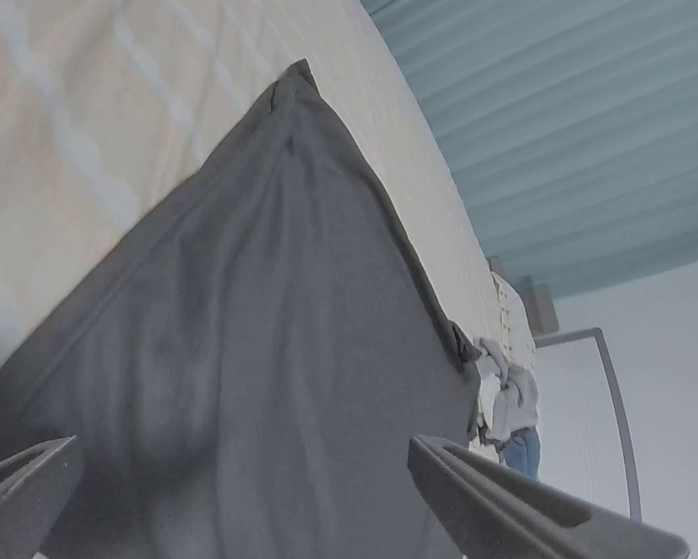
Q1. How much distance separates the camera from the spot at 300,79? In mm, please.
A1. 331

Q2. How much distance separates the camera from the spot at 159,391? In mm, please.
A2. 127

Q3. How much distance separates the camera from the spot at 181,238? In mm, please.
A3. 156

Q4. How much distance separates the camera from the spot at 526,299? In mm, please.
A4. 1927

